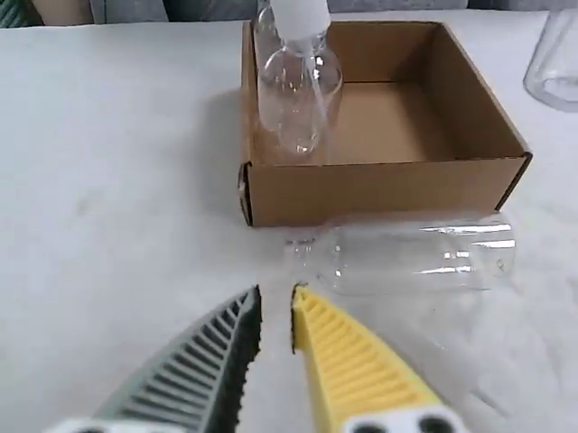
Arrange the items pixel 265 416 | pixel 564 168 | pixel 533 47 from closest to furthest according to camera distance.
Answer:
1. pixel 265 416
2. pixel 564 168
3. pixel 533 47

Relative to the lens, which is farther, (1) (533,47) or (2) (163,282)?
(1) (533,47)

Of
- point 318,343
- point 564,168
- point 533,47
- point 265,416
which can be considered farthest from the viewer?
point 533,47

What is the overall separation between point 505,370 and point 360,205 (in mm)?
106

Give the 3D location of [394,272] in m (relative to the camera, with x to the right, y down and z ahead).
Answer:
(0.055, 0.029, 0.215)

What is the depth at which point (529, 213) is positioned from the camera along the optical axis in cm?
24.4

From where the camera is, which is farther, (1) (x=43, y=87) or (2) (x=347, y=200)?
(1) (x=43, y=87)

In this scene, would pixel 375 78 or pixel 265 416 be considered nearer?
pixel 265 416

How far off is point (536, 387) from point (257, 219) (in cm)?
15.5

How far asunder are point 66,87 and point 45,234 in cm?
14.8

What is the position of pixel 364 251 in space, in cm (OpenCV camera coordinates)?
(4.1, 1.8, 22.3)

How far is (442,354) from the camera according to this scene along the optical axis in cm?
18.8

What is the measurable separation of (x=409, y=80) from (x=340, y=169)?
0.549ft

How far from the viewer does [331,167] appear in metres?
0.21

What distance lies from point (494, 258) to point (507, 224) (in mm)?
28

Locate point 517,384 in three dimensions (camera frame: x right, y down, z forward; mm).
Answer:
(101, 74, 181)

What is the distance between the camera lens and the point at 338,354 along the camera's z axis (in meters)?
0.10

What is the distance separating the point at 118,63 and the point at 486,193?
0.981 feet

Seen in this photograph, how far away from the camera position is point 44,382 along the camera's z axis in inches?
7.03

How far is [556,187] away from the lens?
258 millimetres

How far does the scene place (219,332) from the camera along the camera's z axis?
0.10m

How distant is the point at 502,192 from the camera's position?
22.8cm

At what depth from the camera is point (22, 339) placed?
0.625 ft
